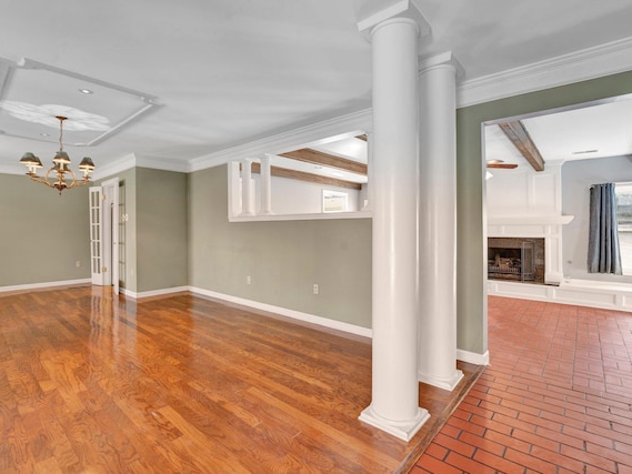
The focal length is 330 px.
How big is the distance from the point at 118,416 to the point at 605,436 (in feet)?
10.0

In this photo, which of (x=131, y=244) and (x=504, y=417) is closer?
(x=504, y=417)

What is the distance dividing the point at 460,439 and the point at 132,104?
4.05 m

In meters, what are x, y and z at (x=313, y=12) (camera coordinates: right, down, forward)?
(-0.02, -1.37, 1.98)

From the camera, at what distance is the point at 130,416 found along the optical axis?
2118 mm

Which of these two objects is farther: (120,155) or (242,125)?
(120,155)

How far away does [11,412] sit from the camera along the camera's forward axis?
2151 mm

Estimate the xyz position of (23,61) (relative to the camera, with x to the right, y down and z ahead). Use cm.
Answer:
(-223, -134, 242)

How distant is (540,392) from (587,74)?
7.97 feet

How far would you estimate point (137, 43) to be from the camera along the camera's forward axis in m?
2.26

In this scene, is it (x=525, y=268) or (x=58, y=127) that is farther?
(x=525, y=268)

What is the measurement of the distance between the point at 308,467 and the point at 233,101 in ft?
10.5

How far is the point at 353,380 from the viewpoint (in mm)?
2681

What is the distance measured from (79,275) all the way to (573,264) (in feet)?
32.9

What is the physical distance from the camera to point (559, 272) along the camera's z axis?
235 inches

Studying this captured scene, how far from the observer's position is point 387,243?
2.03 metres

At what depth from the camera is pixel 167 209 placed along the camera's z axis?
19.7 feet

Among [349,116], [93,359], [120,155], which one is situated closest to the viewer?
[93,359]

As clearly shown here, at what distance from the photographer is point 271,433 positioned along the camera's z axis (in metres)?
1.98

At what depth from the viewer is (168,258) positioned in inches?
237

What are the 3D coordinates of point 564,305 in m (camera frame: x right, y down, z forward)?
(4.03, 1.12, 5.41)

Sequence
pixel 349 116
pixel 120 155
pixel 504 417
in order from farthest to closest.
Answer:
1. pixel 120 155
2. pixel 349 116
3. pixel 504 417

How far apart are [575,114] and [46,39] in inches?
200
